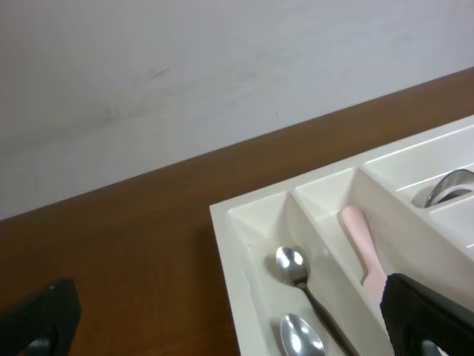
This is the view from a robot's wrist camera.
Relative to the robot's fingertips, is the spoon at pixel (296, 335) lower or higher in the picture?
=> lower
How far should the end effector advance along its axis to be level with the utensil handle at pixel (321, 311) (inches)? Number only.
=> 4.9
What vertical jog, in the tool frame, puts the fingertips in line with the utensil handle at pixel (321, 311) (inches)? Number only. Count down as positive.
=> 5.9
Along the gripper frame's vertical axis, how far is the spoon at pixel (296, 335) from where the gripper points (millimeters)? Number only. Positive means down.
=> 138
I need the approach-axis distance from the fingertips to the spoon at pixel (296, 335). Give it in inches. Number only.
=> 3.6
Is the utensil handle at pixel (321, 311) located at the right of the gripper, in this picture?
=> yes
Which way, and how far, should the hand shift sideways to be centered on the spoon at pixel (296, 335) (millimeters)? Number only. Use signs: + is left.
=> -48
